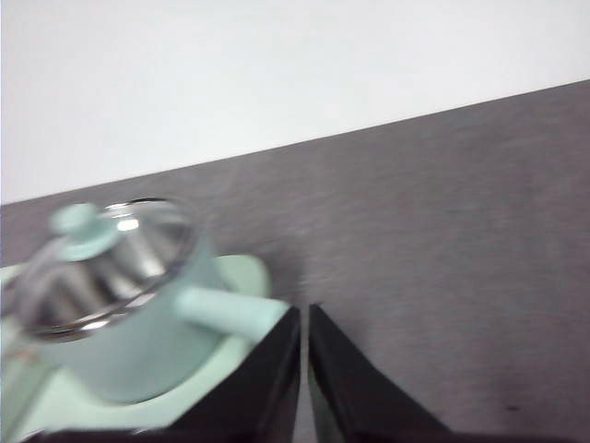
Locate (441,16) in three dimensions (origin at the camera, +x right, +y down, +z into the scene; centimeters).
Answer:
(21.0, -30.8, 63.2)

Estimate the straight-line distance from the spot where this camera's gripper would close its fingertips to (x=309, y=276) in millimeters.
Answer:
344

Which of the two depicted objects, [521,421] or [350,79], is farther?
[350,79]

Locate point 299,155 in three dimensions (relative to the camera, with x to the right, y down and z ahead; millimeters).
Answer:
(-6, -113, 721)

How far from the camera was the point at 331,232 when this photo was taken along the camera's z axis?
0.520 m

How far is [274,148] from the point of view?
0.777 m

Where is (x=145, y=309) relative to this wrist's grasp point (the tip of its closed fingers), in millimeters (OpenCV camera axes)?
(-110, 32, 166)

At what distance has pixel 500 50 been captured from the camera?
0.647m

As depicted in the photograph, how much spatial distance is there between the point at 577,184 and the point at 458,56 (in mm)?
294

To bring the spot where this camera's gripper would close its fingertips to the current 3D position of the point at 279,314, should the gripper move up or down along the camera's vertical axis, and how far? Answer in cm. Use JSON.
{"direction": "down", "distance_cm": 3.1}

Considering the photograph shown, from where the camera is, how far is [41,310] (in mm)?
326

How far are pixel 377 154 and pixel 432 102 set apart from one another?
0.494ft

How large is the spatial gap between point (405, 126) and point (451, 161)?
14.8 cm

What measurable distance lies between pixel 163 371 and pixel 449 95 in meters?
0.609

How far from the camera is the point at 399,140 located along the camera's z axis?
667 mm

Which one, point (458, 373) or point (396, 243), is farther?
point (396, 243)

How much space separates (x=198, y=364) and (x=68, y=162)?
0.690 meters

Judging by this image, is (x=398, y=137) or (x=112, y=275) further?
(x=398, y=137)

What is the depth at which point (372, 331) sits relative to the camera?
384mm

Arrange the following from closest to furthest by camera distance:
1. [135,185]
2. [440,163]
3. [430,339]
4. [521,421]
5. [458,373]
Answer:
[521,421]
[458,373]
[430,339]
[440,163]
[135,185]

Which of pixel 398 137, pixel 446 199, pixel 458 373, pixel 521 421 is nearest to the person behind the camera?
pixel 521 421

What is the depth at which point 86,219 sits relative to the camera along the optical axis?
1.052ft

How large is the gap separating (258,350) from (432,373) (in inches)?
11.23

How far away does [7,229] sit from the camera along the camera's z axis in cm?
79.4

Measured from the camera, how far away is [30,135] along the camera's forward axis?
820mm

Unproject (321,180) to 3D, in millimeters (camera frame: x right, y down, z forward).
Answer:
(29, -61, 633)

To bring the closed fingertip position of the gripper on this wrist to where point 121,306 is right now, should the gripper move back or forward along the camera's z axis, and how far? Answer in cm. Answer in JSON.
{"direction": "forward", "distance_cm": 15.9}
